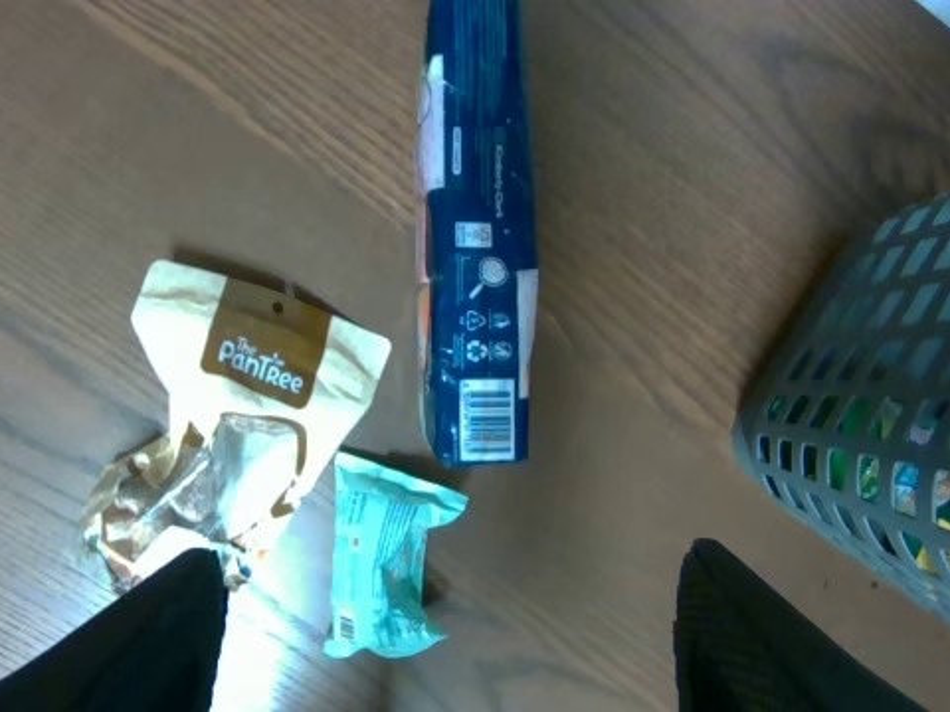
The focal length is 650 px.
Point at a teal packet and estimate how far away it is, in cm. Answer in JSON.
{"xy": [388, 505], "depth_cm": 39.2}
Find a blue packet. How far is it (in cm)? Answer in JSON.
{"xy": [477, 226], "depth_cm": 36.2}
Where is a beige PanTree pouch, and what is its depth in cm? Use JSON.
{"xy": [266, 366], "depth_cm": 37.9}
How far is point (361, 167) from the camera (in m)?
0.423
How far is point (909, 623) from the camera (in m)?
0.474
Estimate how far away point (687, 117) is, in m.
0.448
